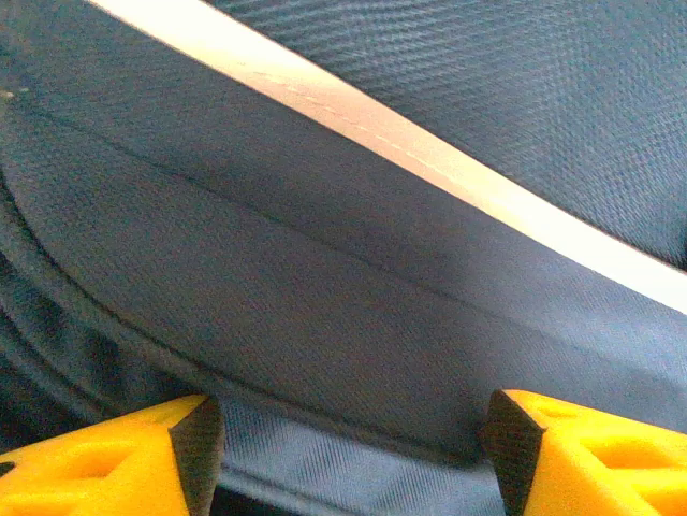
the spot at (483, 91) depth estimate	0.084 meters.
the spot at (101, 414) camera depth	0.095 meters.
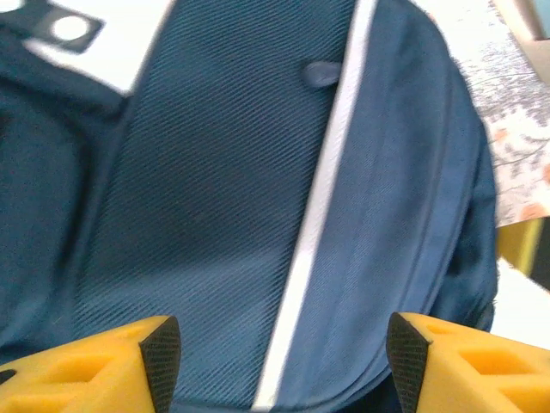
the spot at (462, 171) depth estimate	0.193 meters.
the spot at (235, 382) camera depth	0.159 meters.
